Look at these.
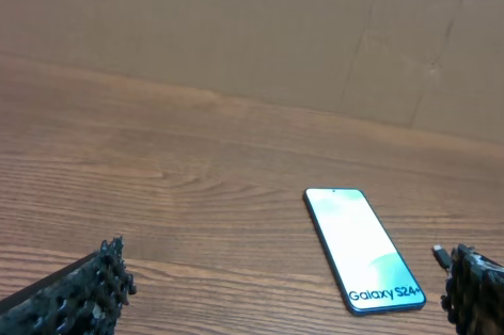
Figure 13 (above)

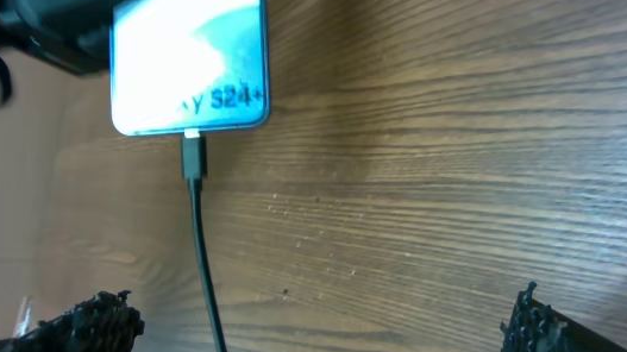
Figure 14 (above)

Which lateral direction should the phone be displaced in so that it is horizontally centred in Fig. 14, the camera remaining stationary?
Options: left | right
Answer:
right
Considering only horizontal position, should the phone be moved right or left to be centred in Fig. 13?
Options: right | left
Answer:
left
